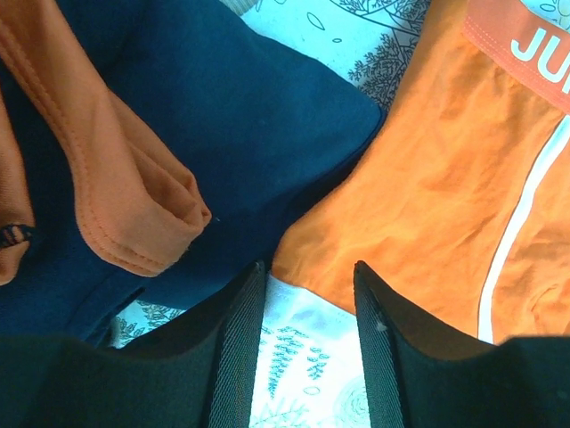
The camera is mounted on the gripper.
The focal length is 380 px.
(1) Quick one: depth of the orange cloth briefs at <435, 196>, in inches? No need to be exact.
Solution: roughly 7 in
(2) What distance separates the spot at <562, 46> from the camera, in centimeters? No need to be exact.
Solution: roughly 18 cm
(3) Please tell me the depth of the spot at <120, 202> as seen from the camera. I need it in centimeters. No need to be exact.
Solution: roughly 9 cm
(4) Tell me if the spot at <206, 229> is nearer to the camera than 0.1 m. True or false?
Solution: false
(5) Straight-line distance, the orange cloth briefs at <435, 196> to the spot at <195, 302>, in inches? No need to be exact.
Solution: roughly 5 in
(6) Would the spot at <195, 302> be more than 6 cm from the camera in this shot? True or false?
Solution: true
